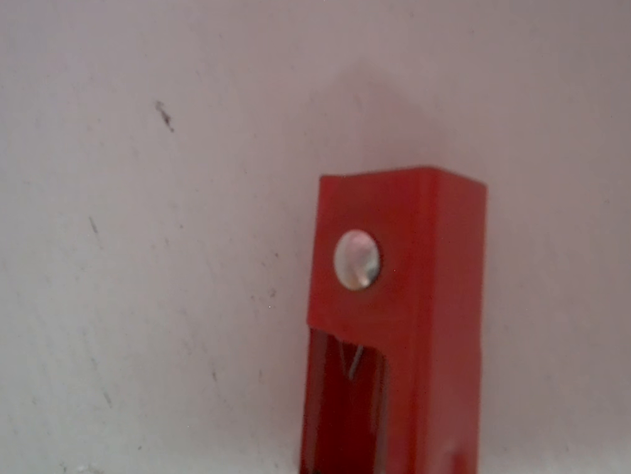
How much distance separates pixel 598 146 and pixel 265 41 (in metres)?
0.08

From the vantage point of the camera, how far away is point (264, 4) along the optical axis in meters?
0.10

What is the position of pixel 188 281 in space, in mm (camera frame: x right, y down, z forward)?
(-32, 11, 105)

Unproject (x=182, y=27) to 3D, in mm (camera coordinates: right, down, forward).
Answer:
(-32, -47, 106)

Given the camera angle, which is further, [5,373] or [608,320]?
[5,373]

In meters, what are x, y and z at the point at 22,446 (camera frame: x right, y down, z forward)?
(-0.080, 0.054, 0.112)

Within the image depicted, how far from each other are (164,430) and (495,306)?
87mm

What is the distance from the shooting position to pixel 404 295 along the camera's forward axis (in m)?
0.08

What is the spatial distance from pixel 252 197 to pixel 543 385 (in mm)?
79

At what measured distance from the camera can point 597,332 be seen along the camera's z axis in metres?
0.09

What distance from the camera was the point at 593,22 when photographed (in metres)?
0.09

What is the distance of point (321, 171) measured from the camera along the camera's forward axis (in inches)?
3.98

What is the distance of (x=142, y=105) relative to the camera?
10.8 cm

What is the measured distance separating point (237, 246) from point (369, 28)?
56 millimetres

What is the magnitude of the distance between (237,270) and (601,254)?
0.08 m

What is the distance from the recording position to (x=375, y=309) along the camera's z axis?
0.08m

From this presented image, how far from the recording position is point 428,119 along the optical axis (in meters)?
0.10

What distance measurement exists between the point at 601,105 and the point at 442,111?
33mm

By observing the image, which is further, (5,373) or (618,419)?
(5,373)

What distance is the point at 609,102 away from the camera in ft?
0.30
